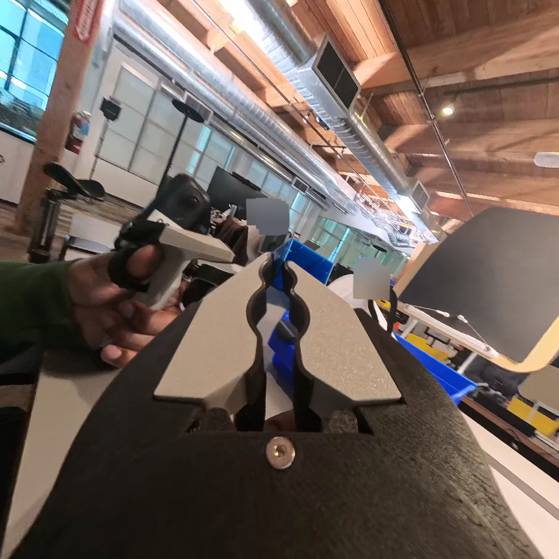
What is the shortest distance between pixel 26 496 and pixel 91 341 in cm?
10.8

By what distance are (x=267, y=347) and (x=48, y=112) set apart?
9.644ft

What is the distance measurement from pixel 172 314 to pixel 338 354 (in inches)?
7.20

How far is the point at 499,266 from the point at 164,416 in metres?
0.775

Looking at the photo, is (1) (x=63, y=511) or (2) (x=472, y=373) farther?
(2) (x=472, y=373)

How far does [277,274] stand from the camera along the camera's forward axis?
140 millimetres

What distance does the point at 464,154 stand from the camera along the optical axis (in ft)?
10.813

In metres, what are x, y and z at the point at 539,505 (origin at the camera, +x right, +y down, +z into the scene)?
(0.377, 0.328, 0.350)

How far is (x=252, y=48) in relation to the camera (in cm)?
375.0

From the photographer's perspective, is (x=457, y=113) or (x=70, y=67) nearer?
(x=70, y=67)

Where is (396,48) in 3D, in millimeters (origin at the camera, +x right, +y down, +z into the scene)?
(1300, -2566, 2789)

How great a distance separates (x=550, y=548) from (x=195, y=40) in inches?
211.18

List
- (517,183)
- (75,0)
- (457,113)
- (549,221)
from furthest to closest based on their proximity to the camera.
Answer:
1. (517,183)
2. (457,113)
3. (75,0)
4. (549,221)

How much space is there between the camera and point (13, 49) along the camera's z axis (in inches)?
139.04

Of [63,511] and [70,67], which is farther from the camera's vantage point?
[70,67]

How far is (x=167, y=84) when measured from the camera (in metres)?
5.037

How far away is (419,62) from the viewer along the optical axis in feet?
8.438

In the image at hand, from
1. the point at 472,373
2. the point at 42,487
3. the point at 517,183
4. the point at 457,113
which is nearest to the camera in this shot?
the point at 42,487

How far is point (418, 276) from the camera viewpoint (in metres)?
0.692

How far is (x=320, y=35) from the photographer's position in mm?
2391

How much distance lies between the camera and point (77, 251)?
1.424 feet

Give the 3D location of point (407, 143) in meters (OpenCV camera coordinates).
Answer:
(1.969, -2.076, 3.816)

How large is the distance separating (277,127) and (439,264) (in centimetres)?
515.2
